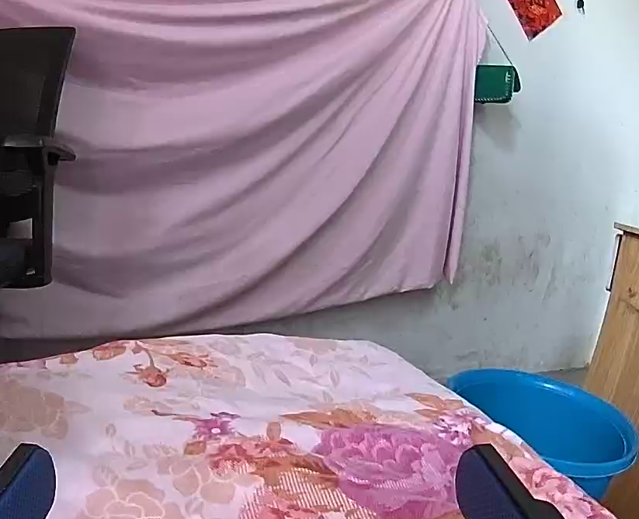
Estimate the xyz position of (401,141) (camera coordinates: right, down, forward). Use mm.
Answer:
(240, -343, 1342)

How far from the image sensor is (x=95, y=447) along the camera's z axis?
0.232 meters

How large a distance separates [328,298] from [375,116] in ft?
1.751

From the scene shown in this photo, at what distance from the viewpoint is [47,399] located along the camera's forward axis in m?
0.272

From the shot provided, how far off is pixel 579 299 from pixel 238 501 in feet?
7.184

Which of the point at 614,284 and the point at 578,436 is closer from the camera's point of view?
the point at 578,436

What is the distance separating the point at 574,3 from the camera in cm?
167.7

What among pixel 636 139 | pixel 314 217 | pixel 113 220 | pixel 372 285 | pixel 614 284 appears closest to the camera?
pixel 614 284

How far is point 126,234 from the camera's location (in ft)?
3.527

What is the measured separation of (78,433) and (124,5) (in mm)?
1060

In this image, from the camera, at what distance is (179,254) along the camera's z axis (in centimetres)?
114.5

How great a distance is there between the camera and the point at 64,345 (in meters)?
1.067

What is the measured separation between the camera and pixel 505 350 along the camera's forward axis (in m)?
1.828

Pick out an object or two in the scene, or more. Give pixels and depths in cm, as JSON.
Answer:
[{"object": "tub", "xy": [558, 425], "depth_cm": 58.7}]

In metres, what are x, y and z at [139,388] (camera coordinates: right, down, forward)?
(-0.135, 0.097, 0.332)

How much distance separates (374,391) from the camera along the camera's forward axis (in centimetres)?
42.7

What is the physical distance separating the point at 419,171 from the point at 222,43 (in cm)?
66.7

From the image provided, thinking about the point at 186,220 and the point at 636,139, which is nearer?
the point at 186,220
